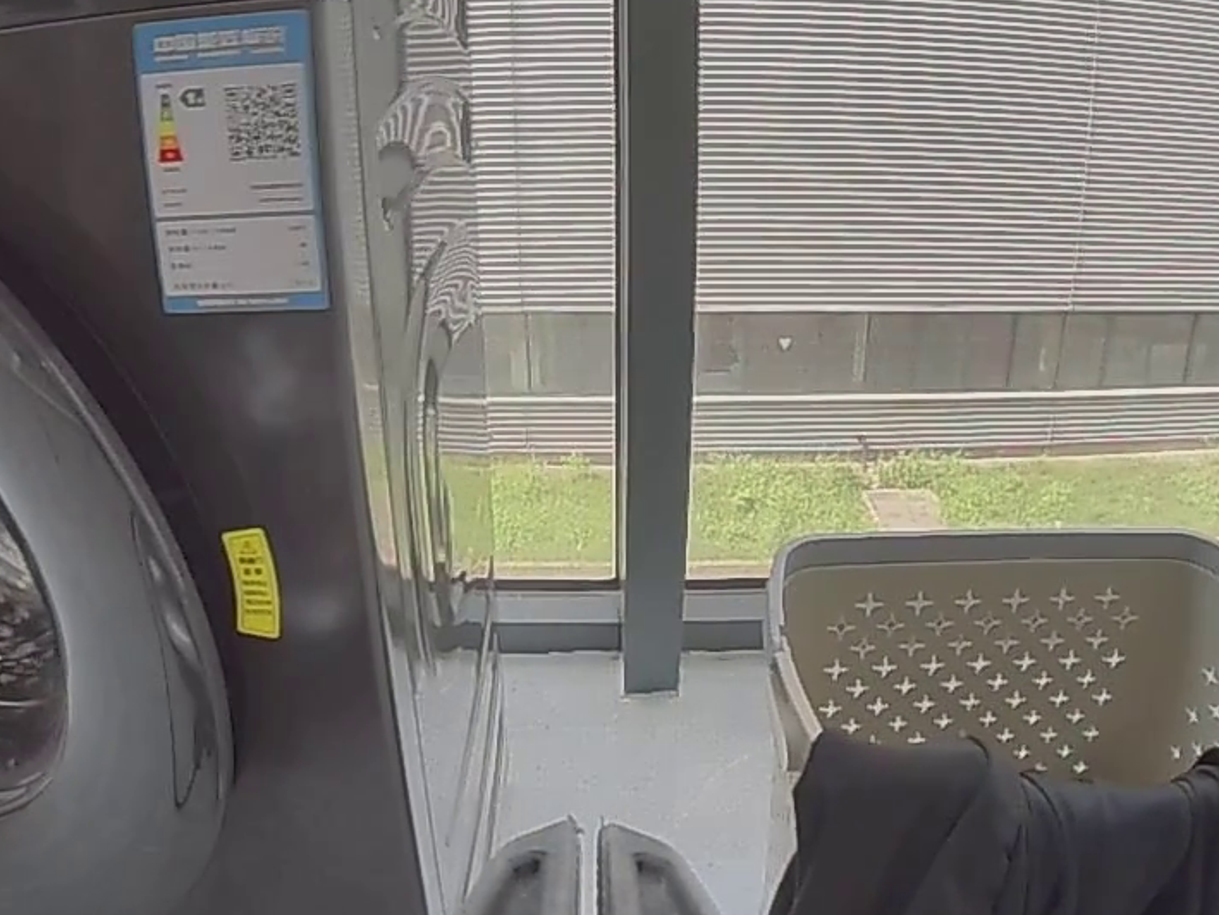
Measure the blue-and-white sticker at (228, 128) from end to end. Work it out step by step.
Real span ~ 10.7 cm
Endpoints: (220, 15), (241, 310)
Span in the image = sqrt((241 - 220)**2 + (310 - 15)**2) = 296 px
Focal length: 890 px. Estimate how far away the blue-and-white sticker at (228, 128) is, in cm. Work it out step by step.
Depth = focal length * real span / span in the image = 890 * 10.7 / 296 = 32.2 cm
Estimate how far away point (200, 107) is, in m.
0.298
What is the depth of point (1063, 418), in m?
1.040
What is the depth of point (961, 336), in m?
1.010
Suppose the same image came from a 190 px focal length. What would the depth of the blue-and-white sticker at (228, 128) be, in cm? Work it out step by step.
Depth = focal length * real span / span in the image = 190 * 10.7 / 296 = 6.9 cm
